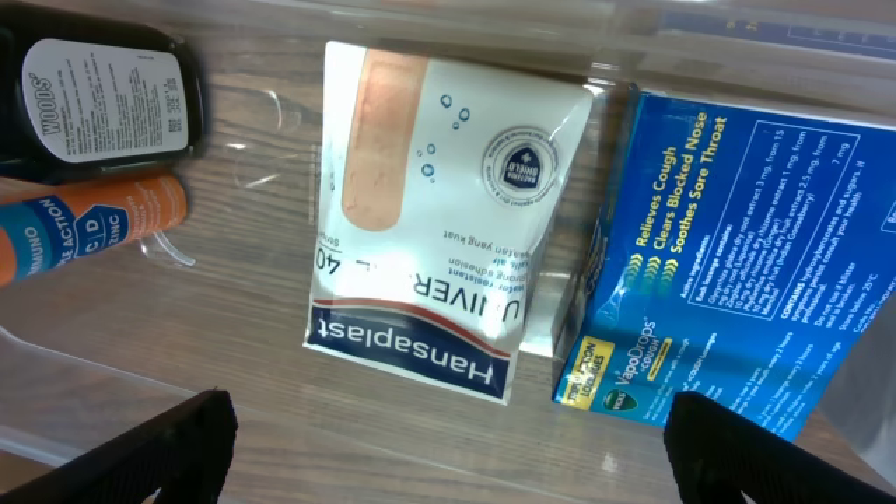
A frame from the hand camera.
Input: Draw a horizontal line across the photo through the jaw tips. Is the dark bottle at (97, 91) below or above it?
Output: above
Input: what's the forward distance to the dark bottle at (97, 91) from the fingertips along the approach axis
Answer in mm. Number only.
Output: 85
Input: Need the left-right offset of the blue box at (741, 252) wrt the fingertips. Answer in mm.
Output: 83 to the right
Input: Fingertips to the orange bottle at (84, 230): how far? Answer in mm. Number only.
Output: 149
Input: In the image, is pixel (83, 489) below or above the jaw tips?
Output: below
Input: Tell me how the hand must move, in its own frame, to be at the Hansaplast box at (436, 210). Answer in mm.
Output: 3 to the left; 25 up; 59 forward
